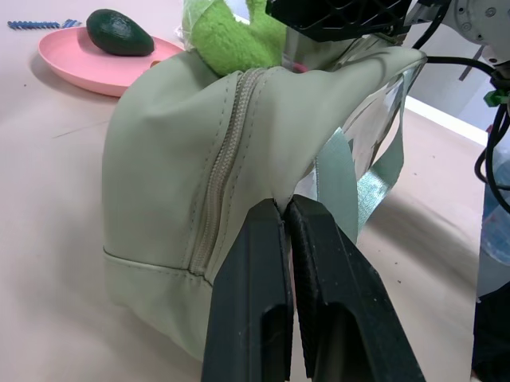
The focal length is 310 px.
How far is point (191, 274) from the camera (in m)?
0.136
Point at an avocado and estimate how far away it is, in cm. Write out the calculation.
Location: (119, 31)
Endpoints: (106, 53), (131, 19)
Size in the image = √((131 - 106)² + (53 - 19)²) = 42 px
True size ≈ 5.8 cm
Distance from the camera = focal length × true size / size in the image = 310 × 5.8 / 42 = 42.8 cm
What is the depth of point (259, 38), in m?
0.150
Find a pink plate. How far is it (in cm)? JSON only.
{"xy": [88, 67], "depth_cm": 40.1}
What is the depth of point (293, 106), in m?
0.112
